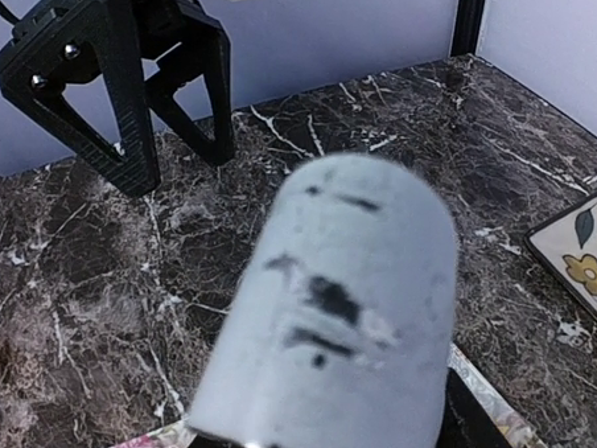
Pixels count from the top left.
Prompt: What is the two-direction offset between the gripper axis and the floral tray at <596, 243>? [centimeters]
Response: Right by 21.9 centimetres and down by 13.5 centimetres.

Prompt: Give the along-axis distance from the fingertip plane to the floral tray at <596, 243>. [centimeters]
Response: About 22.9 centimetres.

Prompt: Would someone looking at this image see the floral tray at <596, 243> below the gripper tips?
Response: No.

